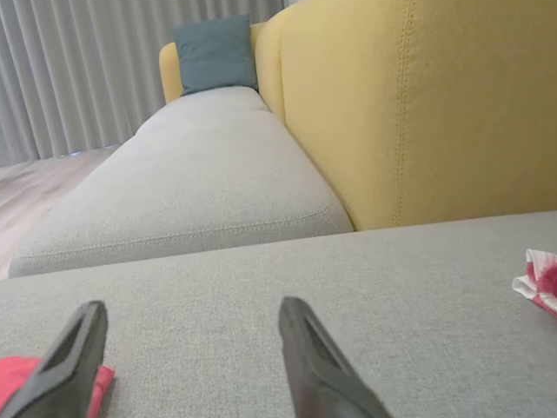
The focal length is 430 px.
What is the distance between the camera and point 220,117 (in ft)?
4.795

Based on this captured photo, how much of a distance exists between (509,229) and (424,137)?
16.5cm

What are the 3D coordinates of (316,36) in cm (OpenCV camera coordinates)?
(6.7, -33.1, 92.5)

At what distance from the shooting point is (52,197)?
2.291 m

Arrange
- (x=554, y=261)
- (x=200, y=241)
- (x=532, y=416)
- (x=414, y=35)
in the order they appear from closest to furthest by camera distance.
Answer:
(x=532, y=416)
(x=554, y=261)
(x=414, y=35)
(x=200, y=241)

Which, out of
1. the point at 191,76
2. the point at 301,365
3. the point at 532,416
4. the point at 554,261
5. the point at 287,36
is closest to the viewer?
the point at 301,365

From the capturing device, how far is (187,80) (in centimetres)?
268.8

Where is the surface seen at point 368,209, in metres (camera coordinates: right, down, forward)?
(0.125, 0.004, 0.657)

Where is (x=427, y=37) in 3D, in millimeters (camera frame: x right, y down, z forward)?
(155, -181, 536)

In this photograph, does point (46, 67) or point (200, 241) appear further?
point (46, 67)

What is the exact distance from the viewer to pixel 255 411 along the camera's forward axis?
8.78 inches

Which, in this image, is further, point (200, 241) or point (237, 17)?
point (237, 17)

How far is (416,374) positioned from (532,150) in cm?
41.6

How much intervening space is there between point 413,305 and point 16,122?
410.0 centimetres

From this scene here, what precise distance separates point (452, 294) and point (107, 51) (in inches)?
147.30

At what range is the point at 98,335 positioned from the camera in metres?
0.090

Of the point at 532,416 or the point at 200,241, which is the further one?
the point at 200,241

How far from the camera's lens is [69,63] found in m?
3.468

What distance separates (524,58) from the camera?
54.0 cm

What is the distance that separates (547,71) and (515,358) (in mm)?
398

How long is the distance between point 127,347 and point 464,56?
47.0 centimetres

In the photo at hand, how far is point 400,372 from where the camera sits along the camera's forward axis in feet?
0.816

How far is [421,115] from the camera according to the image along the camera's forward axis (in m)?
0.560
